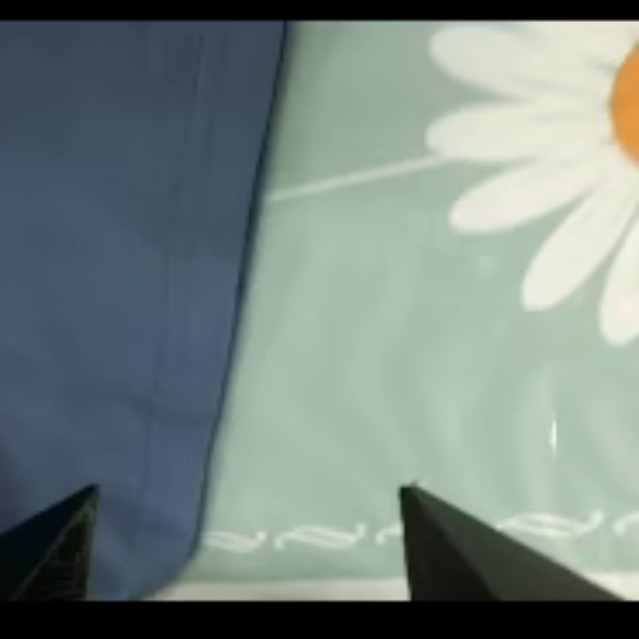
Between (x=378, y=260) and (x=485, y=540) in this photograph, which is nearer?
(x=485, y=540)

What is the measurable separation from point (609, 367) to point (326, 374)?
8.3cm

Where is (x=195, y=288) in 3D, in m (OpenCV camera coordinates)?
(-0.041, -0.010, 0.257)

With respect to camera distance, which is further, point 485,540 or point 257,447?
point 257,447

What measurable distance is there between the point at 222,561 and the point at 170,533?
0.074 ft

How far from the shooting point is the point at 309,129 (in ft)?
0.758

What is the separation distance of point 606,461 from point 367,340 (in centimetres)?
8.0

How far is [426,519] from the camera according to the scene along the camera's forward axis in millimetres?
176

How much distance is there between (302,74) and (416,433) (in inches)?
4.58

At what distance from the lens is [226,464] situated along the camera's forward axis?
279 mm

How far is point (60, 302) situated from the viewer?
27.0 cm

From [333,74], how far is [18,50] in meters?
0.098

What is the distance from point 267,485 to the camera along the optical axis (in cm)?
27.8

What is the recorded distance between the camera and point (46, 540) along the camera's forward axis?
15.1 cm

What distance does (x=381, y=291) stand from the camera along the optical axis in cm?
24.4

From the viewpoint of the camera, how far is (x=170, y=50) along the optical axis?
0.231 m

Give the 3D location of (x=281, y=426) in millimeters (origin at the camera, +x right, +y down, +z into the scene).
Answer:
(-13, 36, 268)

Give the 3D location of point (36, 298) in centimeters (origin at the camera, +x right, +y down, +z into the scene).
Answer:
(-9.9, -0.7, 27.1)

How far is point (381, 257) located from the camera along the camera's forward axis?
240 millimetres

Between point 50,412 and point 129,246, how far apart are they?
7.8cm
